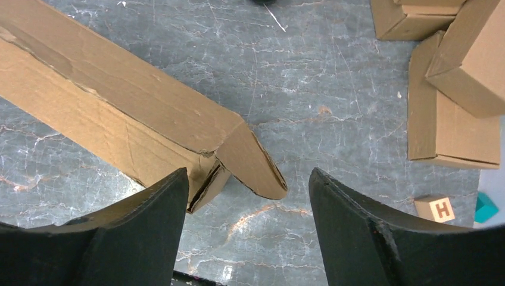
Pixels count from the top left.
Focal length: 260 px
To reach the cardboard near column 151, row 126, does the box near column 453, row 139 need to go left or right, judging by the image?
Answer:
left
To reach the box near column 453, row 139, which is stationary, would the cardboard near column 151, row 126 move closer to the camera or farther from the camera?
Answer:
farther
